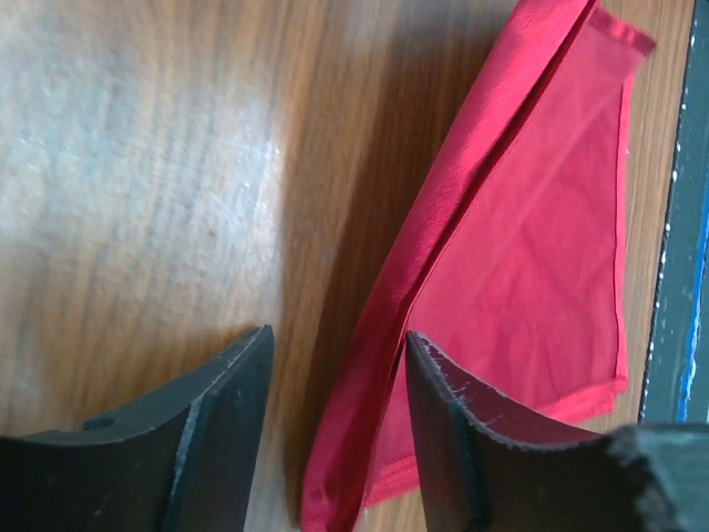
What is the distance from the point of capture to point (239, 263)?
0.147 metres

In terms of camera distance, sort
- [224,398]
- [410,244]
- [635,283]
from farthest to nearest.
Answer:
1. [635,283]
2. [410,244]
3. [224,398]

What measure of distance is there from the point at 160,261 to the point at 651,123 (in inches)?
13.58

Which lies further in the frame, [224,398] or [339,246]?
[339,246]

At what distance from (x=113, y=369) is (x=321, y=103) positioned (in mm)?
115

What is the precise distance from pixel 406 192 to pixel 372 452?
0.345ft

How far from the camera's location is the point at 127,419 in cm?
7.5

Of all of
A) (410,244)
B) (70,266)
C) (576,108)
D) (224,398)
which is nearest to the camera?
(224,398)

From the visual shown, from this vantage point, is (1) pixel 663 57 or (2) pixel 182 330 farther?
(1) pixel 663 57

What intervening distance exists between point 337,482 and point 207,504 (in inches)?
3.37

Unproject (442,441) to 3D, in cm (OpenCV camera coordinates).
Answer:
(1.5, 3.3, 8.2)

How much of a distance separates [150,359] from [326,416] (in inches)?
2.52

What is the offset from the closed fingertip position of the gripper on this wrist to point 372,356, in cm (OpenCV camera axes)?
(1.2, 0.7, 0.8)

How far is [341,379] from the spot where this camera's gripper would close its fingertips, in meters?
0.020

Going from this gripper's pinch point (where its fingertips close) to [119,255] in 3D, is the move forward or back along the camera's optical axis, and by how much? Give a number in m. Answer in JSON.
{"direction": "back", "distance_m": 0.022}

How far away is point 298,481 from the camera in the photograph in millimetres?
162

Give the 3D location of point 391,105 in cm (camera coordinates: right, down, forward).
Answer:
(1.3, -6.8, 18.0)

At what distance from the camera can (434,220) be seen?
15.8 cm

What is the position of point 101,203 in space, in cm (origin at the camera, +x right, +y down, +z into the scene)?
(-7.5, -1.9, 12.4)

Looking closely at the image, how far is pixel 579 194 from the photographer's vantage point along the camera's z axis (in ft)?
0.834

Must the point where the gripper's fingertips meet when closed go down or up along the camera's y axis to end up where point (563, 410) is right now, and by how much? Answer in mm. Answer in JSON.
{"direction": "down", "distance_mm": 58}

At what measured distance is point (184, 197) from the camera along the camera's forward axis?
0.136 metres

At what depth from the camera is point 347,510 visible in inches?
6.24

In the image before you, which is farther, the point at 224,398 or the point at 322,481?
the point at 322,481

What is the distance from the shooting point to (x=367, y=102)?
0.174 metres

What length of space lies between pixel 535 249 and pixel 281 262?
0.143m

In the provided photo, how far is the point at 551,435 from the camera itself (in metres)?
0.066
